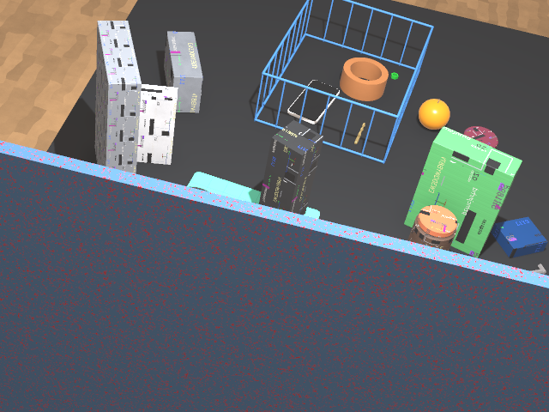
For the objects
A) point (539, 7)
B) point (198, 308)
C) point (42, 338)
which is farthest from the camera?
point (539, 7)

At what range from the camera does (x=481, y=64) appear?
2328mm

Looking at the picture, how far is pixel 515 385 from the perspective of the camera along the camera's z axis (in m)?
1.164

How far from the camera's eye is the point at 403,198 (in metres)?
1.914

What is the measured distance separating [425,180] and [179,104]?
0.574 m

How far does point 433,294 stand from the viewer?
42.59 inches

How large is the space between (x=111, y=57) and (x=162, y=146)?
11.49 inches

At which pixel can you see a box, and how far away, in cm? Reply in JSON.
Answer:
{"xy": [519, 237], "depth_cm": 183.9}

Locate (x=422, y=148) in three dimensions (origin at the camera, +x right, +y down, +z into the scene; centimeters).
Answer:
(33.2, -13.0, 204.6)

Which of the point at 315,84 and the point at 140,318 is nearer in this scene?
the point at 140,318

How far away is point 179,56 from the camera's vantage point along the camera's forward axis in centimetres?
199.1

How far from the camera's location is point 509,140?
2.116 metres

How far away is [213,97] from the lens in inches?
81.24

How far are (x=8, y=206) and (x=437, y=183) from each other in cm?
90.4

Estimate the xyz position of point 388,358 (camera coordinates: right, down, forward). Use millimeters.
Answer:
(147, 196, 1176)

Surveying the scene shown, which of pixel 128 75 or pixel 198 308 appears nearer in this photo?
pixel 198 308

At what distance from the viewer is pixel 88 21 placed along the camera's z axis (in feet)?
10.993

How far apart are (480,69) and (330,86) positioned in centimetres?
42.7
